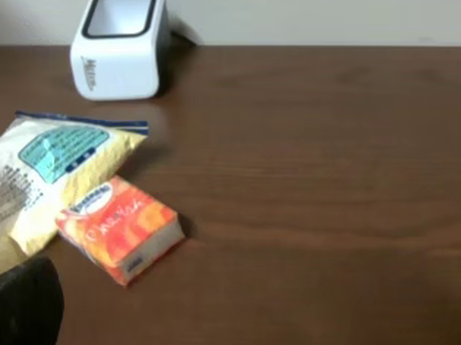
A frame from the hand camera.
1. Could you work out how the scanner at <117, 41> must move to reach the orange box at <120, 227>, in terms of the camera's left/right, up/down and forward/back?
Right by 69 millimetres; down by 150 millimetres; back by 182 millimetres.
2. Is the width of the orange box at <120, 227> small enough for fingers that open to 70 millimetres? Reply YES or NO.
YES.
